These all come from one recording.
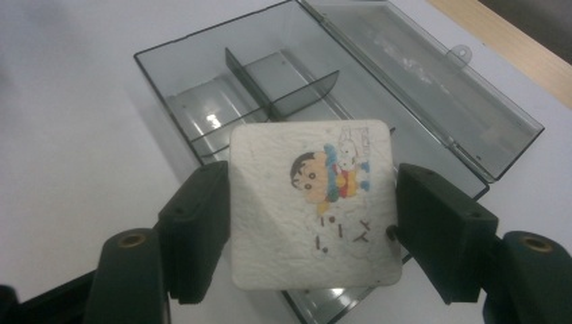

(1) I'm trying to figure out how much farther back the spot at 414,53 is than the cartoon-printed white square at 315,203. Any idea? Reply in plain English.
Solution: Estimated 18 cm.
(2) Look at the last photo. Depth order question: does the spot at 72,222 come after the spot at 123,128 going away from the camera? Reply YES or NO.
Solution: NO
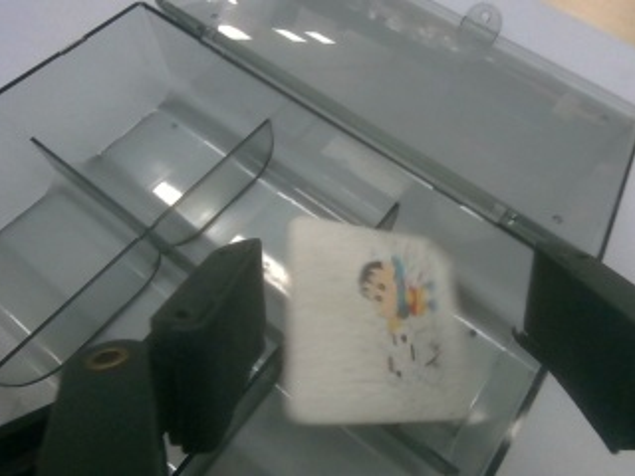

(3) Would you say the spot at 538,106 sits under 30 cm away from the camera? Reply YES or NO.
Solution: YES
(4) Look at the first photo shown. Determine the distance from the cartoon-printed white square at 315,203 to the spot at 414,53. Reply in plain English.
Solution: Looks like 24 cm.
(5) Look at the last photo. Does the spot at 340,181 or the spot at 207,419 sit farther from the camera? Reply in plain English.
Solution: The spot at 340,181 is more distant.
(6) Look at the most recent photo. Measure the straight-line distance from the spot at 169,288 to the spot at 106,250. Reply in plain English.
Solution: Best guess: 3 cm.
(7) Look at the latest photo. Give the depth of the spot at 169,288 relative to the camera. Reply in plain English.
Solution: Approximately 16 cm.
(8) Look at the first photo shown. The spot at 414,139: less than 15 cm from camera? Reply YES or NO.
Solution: NO
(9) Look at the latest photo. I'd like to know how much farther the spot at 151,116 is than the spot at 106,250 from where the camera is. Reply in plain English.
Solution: Looks like 3 cm.
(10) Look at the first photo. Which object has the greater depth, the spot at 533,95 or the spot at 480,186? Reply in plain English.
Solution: Probably the spot at 533,95.
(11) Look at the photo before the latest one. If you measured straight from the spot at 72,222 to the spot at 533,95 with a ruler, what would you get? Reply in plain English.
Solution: About 37 cm.
